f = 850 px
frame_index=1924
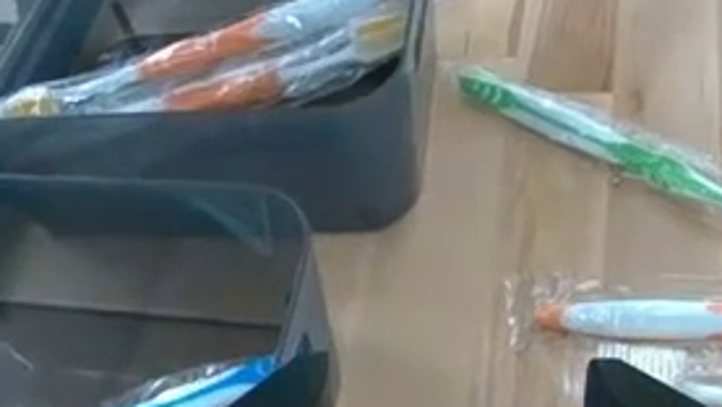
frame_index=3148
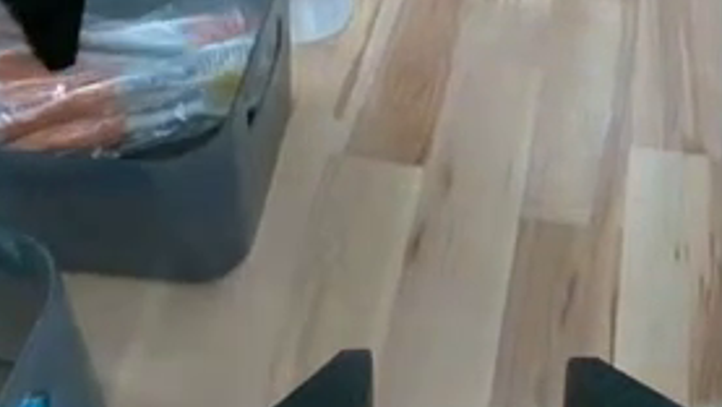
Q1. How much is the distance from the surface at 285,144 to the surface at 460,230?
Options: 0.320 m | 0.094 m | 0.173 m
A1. 0.094 m

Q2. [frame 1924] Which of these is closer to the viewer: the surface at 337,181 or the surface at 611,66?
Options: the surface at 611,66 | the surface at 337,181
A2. the surface at 337,181

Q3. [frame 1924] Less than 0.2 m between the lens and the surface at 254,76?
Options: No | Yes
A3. No

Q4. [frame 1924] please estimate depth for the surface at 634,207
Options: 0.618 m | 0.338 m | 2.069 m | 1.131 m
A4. 0.338 m

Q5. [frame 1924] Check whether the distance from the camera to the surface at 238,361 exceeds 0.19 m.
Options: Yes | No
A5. Yes

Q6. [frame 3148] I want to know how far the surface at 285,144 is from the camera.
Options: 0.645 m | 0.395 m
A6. 0.395 m

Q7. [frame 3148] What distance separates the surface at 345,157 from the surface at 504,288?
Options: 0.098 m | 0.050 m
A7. 0.098 m

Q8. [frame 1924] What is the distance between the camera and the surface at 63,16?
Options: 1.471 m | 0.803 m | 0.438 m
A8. 0.438 m

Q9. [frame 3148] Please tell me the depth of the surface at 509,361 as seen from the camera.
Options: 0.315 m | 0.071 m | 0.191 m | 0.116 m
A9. 0.315 m

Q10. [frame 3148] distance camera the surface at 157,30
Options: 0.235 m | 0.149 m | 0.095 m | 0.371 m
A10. 0.371 m

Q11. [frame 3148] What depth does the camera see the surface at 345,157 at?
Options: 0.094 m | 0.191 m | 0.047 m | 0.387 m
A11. 0.387 m

